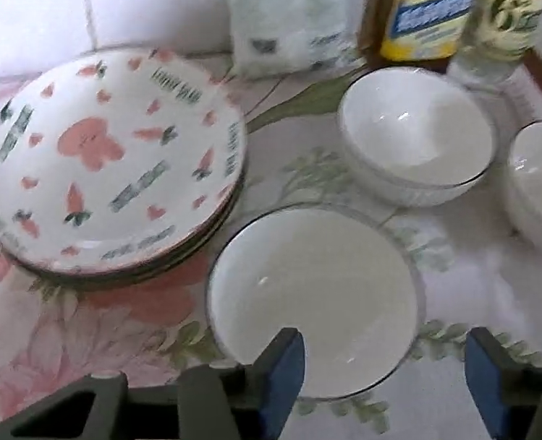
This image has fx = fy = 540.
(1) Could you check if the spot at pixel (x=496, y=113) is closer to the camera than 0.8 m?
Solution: yes
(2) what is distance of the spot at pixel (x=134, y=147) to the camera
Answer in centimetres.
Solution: 39 cm
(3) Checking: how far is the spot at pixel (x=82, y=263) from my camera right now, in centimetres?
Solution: 32 cm
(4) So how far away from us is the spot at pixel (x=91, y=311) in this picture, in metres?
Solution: 0.34 m
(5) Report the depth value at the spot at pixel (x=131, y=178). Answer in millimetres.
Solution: 376 mm
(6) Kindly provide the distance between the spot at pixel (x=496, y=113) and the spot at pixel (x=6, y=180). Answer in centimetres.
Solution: 41 cm
